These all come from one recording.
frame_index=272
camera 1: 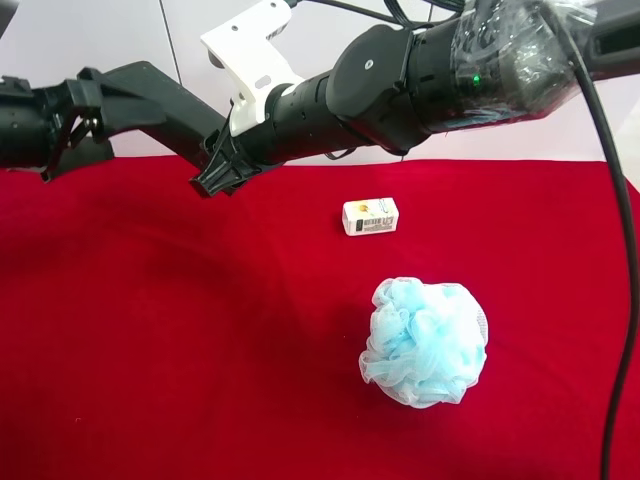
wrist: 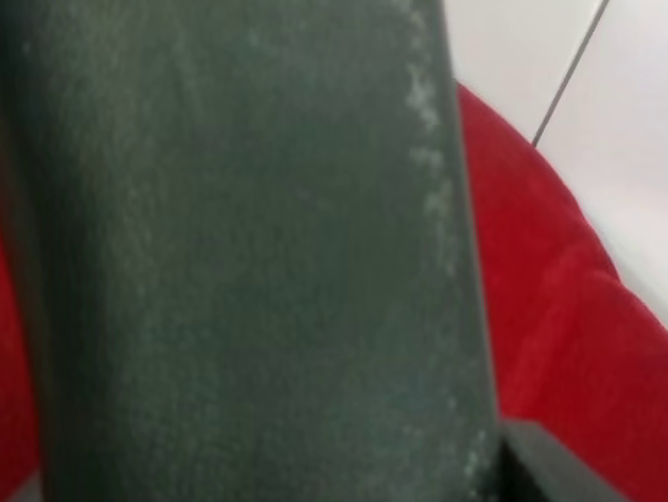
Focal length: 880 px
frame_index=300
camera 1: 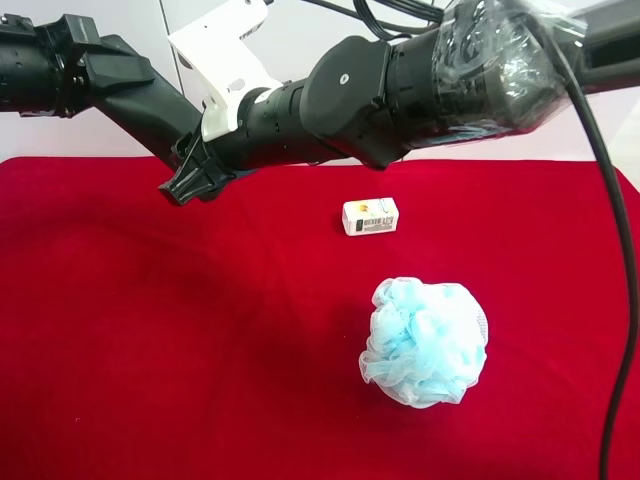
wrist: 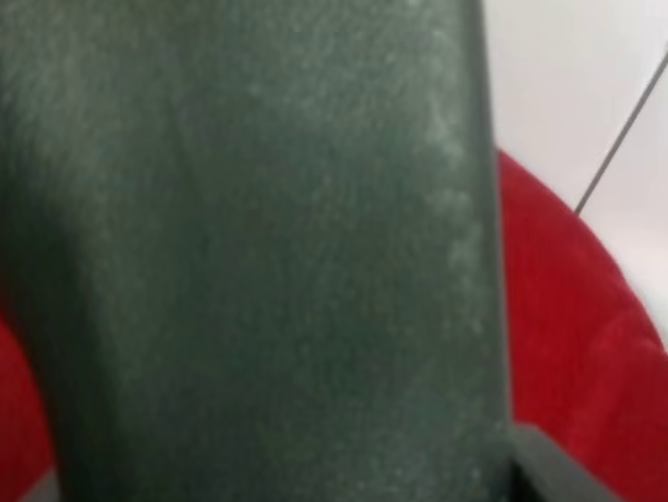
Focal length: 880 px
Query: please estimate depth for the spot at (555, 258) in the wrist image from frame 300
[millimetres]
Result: 397 millimeters
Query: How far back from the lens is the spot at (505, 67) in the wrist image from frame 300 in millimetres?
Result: 402 millimeters
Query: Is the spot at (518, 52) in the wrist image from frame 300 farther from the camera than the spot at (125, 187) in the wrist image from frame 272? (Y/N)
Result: Y
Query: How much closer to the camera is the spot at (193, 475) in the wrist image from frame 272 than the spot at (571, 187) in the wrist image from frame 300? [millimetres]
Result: 324 millimeters
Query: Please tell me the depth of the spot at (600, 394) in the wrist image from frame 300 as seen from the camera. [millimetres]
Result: 360 millimeters
